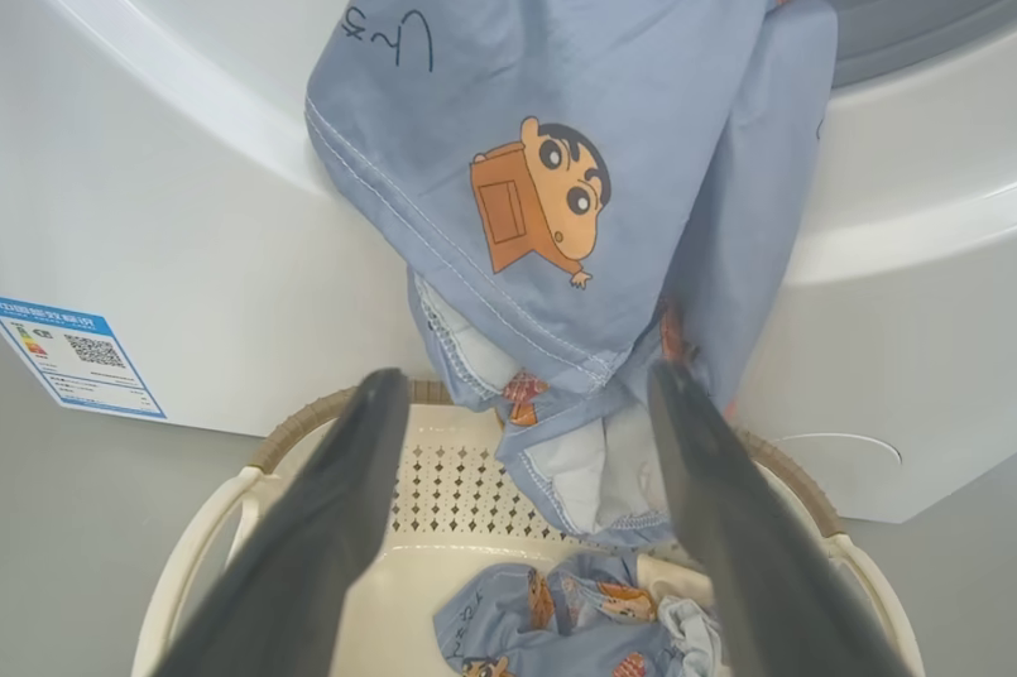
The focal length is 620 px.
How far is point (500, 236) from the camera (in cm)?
20.3
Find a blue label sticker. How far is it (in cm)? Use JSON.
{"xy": [66, 340], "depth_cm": 30.6}
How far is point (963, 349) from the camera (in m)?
0.270
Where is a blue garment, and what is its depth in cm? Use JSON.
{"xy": [565, 106], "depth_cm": 18.8}
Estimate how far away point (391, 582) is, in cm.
34.7
